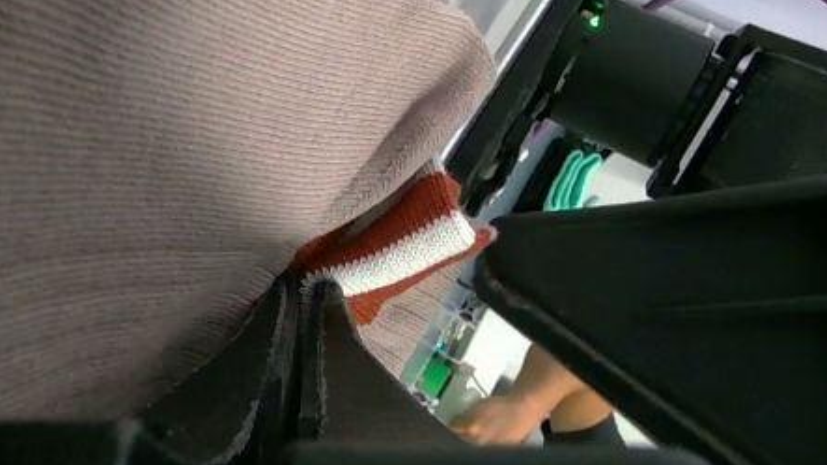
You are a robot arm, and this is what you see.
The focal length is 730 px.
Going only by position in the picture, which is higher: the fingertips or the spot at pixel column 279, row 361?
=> the fingertips
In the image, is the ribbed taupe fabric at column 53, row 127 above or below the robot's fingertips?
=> above
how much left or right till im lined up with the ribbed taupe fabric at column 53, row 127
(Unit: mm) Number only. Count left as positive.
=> +24
